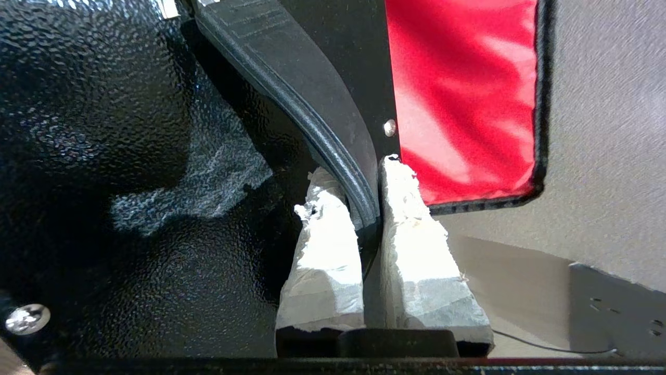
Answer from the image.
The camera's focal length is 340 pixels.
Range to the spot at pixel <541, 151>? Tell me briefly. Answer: The spot at pixel <541, 151> is at a depth of 27.4 cm.
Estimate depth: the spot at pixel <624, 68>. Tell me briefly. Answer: Measured from the camera, the spot at pixel <624, 68> is 20.3 cm away.
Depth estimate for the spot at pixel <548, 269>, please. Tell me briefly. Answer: The spot at pixel <548, 269> appears at a camera distance of 35.8 cm.
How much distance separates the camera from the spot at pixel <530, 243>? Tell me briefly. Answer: Looking through the camera, the spot at pixel <530, 243> is about 35.1 cm away.
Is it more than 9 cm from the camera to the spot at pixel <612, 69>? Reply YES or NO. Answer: YES
